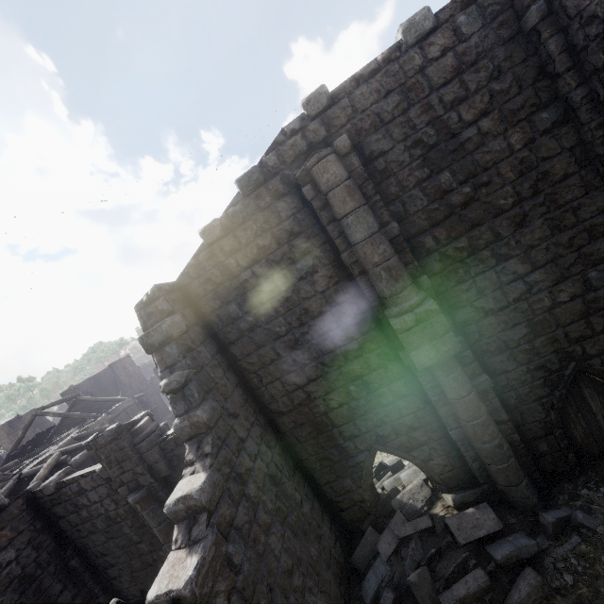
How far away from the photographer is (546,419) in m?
7.12

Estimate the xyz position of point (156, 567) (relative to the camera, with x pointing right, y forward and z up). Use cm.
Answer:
(-491, 1016, -894)

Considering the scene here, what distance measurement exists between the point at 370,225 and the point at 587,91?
14.4 feet

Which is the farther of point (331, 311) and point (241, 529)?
point (331, 311)

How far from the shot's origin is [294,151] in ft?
22.0

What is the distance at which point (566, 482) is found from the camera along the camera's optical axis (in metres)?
7.26

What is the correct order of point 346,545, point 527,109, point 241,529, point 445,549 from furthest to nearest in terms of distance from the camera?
point 346,545
point 445,549
point 527,109
point 241,529

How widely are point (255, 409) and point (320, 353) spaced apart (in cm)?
231

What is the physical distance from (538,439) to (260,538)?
22.2 ft

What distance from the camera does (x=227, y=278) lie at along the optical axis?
757cm

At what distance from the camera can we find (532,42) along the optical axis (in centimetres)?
567

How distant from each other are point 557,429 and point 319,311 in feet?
20.4

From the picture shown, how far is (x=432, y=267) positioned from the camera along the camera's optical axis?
22.3ft

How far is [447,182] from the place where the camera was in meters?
6.40

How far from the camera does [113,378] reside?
41.4m

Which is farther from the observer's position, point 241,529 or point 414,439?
point 414,439

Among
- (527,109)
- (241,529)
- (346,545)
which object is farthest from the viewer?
(346,545)

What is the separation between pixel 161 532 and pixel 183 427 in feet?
17.4

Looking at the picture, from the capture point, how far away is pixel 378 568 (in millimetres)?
7316

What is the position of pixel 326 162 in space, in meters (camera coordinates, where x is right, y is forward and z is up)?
(0.49, 6.14, 2.83)

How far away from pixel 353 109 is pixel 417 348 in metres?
5.25

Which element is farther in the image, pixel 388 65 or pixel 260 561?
pixel 388 65

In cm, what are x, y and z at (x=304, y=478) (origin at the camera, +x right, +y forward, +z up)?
(7, 833, -488)
